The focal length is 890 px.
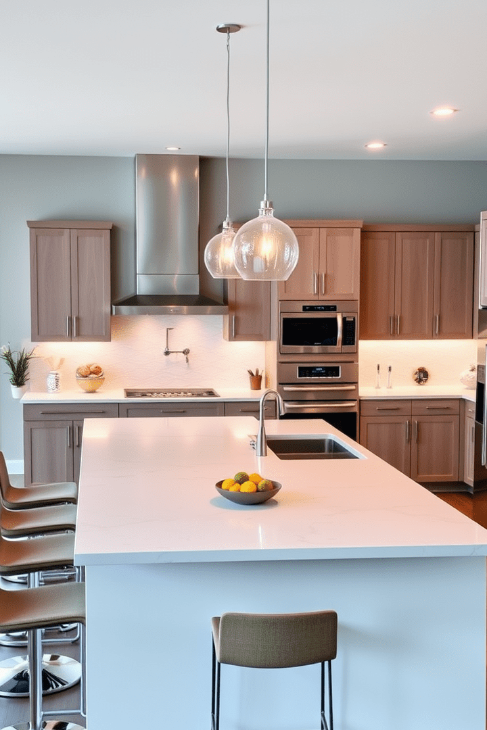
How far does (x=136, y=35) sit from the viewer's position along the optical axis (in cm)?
403

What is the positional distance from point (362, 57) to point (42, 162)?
4055mm

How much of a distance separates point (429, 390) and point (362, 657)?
473cm

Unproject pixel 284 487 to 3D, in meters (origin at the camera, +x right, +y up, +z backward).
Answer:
(0.18, -0.53, -3.82)

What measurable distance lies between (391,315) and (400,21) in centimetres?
405

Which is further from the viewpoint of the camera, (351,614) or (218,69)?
(218,69)

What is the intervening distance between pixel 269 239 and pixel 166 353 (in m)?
4.85

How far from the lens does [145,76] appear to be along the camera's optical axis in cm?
481

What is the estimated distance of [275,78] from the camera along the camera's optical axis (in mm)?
4847

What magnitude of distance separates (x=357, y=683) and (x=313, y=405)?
13.7 ft

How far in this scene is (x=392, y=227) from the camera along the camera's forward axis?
7.58 metres

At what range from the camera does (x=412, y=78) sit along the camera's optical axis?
481 cm

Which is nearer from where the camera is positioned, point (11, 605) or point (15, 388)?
point (11, 605)

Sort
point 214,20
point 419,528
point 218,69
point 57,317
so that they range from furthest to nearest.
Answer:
point 57,317 > point 218,69 > point 214,20 > point 419,528

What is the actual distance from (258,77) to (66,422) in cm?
347

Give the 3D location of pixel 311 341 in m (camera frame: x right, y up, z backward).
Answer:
(0.56, 0.19, -7.35)

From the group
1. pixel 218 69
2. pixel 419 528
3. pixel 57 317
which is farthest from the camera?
pixel 57 317

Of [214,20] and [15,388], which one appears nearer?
[214,20]

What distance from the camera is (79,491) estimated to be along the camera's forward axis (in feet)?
12.5

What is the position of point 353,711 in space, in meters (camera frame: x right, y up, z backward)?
(0.40, -1.25, -3.22)

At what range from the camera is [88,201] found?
7.74 meters

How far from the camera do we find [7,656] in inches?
169

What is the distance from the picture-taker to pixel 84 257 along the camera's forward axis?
7475mm
